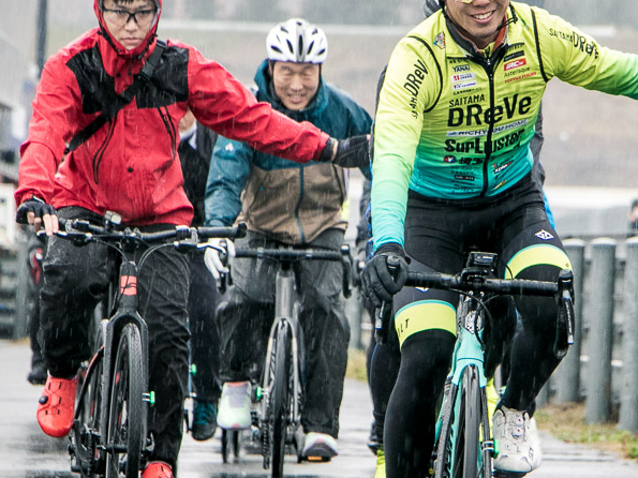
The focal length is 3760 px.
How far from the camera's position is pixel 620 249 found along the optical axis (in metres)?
32.4

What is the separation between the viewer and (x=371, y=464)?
22.8 meters

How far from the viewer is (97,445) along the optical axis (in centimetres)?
1399

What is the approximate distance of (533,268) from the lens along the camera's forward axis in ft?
38.1

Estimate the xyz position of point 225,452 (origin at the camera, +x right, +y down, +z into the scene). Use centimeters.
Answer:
(-55, 126, 2209)

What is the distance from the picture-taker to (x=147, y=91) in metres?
14.5

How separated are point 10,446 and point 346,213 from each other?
13.9 feet

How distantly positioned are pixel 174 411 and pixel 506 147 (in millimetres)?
2913

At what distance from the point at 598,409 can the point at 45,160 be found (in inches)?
598

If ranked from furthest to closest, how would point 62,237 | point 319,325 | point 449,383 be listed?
1. point 319,325
2. point 62,237
3. point 449,383

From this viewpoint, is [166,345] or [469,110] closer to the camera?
[469,110]

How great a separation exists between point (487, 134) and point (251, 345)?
7.98 m

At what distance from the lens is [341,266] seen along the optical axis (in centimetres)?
2002

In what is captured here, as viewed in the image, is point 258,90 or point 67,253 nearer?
point 67,253

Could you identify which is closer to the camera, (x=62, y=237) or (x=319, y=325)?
(x=62, y=237)

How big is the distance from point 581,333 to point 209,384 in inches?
410

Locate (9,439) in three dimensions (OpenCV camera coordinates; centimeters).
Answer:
(-198, 129, 2412)

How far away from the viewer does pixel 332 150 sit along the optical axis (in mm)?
14606

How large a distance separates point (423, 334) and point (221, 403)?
30.3ft

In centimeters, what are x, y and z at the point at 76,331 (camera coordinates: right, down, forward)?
(-95, 36, 1478)

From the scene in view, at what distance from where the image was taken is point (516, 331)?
12.3 m

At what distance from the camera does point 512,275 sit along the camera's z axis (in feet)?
38.7

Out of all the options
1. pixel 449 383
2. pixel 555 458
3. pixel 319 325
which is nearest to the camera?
pixel 449 383
